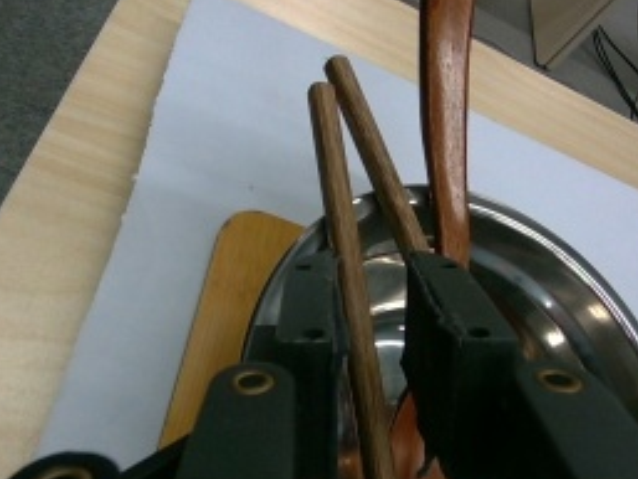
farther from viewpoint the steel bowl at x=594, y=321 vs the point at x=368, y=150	The steel bowl at x=594, y=321
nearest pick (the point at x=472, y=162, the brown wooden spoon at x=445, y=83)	The brown wooden spoon at x=445, y=83
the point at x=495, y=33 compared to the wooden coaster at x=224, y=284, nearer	The wooden coaster at x=224, y=284
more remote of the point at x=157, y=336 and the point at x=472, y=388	The point at x=157, y=336
